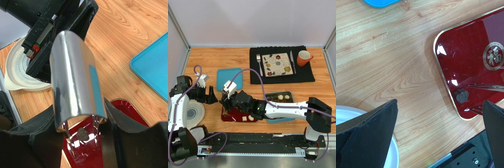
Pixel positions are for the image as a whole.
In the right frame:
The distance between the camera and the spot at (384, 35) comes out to 0.228 metres.
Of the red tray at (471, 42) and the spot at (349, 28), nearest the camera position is the spot at (349, 28).
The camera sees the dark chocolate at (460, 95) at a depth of 0.260 metres.
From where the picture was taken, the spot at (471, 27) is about 0.256 metres away.
